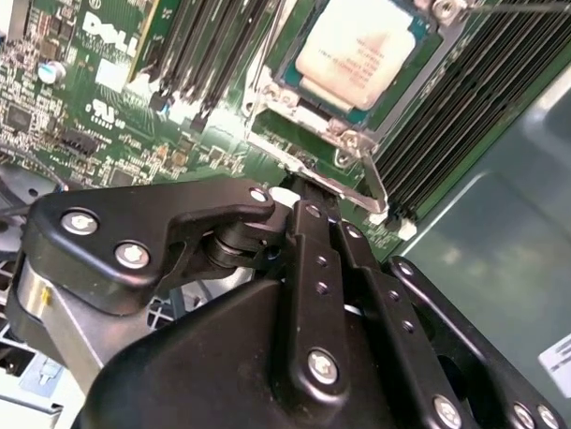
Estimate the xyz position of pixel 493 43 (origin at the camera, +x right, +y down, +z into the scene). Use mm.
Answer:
(96, -79, 171)

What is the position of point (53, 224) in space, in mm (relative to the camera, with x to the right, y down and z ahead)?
(-43, 2, 68)

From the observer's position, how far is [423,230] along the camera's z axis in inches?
8.71

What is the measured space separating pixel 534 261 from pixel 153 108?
17.7 centimetres

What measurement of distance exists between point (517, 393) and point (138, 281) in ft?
0.30

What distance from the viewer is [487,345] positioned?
0.10 meters

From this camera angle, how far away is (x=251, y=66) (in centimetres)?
17.6

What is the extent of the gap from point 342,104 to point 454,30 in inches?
2.33

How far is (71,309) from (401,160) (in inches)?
6.84

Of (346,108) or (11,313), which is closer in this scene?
(11,313)

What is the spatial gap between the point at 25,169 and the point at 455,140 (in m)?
0.24

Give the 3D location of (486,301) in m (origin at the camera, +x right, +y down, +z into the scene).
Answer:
(0.088, 0.038, 0.162)

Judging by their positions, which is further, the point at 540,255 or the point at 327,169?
the point at 327,169

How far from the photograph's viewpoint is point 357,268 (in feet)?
0.36

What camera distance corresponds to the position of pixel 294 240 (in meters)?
0.10

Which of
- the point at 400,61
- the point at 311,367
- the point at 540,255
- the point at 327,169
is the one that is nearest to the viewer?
the point at 311,367

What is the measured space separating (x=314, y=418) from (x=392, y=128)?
160 mm

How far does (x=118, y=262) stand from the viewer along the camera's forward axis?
0.224ft

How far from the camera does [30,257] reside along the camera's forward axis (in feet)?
0.23

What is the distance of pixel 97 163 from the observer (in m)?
0.21

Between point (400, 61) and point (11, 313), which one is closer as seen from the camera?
point (11, 313)

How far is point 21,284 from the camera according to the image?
76mm

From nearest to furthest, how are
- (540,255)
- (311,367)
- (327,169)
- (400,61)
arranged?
1. (311,367)
2. (540,255)
3. (400,61)
4. (327,169)
